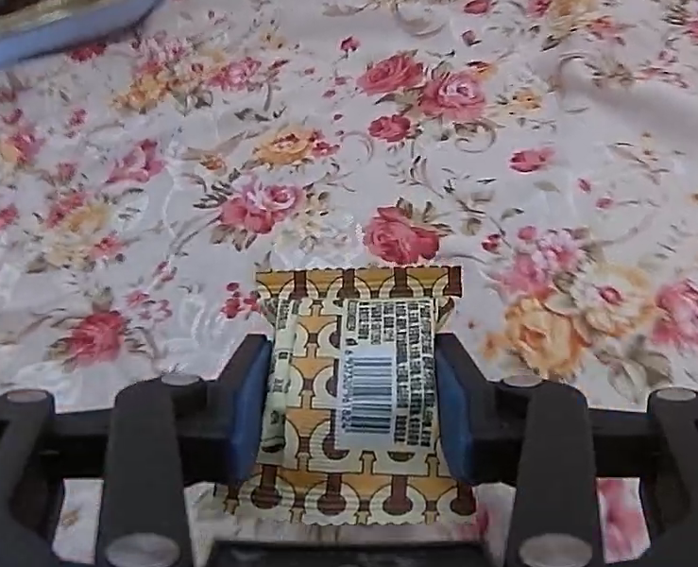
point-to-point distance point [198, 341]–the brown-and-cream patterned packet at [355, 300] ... 96 mm
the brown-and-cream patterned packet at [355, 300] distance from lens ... 144 mm
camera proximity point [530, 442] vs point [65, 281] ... point [530, 442]
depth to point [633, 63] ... 270 mm
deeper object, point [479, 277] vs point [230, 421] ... point [479, 277]
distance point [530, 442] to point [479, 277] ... 143 mm
